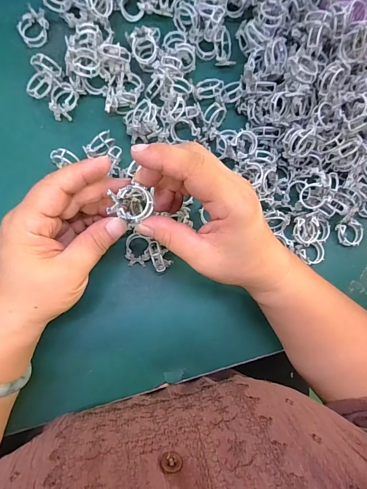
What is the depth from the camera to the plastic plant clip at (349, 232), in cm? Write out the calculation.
Edges: (351, 217), (351, 247)
True size across the view ~ 3.1 cm
Size in the image = 247 - 217 = 30 px
Focal length ~ 310 px
Depth = focal length * true size / size in the image = 310 * 3.1 / 30 = 32.0 cm
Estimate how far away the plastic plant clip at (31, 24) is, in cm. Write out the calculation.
Edges: (30, 6), (30, 48)
True size across the view ~ 4.2 cm
Size in the image = 48 - 6 = 42 px
Depth = focal length * true size / size in the image = 310 * 4.2 / 42 = 31.0 cm
